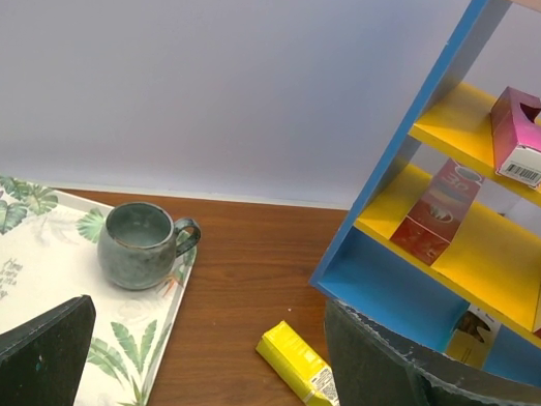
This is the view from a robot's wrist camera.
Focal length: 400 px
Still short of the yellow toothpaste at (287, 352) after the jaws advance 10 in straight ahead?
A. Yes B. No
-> B. No
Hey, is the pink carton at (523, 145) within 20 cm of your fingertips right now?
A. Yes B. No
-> B. No
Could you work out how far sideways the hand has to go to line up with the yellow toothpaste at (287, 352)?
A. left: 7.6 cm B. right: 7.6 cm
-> B. right: 7.6 cm
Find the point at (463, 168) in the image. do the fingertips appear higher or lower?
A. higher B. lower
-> B. lower
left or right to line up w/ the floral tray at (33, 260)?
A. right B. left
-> B. left
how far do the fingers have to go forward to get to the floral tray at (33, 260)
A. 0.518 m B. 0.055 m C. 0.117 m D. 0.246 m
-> D. 0.246 m
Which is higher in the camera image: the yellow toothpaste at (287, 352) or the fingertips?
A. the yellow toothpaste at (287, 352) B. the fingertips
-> B. the fingertips
